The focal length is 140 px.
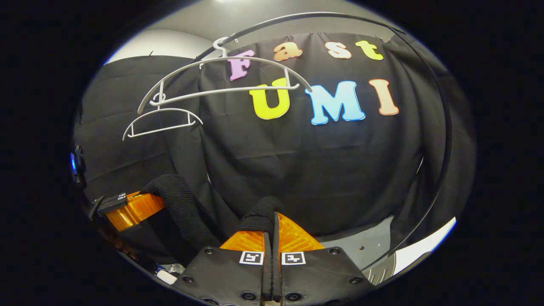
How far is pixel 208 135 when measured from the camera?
3.061 ft

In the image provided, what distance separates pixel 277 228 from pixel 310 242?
0.03m

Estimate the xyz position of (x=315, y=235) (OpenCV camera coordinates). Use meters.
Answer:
(0.352, 0.748, 0.912)

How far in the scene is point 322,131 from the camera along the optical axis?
28.92 inches

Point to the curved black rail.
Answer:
(297, 16)

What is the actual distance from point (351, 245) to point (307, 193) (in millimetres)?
746

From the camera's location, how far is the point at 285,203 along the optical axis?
85.6 centimetres

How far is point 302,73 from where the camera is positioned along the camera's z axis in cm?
70.9

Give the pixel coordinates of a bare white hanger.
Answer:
[230,87]

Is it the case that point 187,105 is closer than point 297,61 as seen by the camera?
No

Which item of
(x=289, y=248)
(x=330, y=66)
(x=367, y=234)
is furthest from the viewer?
(x=367, y=234)

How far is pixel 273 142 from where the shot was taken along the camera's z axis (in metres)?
0.82

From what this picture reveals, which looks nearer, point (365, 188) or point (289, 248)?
point (289, 248)

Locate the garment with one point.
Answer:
(182, 204)

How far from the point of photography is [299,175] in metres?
0.81

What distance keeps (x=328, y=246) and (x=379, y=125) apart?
3.662 feet

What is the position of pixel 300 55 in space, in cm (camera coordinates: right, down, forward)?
(18.6, -80.0, 68.3)

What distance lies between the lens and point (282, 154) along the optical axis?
81.8cm

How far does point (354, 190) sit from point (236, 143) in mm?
856

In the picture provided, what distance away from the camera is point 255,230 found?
0.10 m
